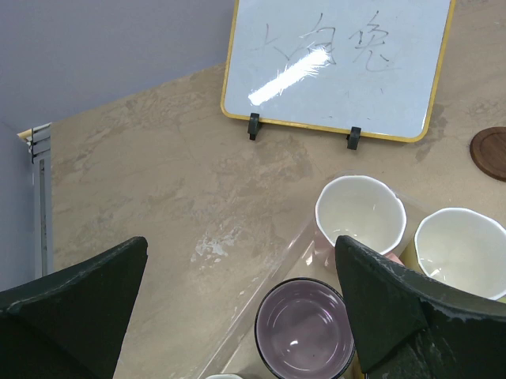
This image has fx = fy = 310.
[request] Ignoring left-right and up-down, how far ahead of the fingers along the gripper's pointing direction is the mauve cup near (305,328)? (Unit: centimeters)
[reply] I'd say 1.9 centimeters.
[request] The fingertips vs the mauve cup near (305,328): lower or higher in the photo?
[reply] In the photo, the fingertips appear higher than the mauve cup near (305,328).
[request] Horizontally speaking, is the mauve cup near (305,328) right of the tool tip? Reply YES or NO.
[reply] YES
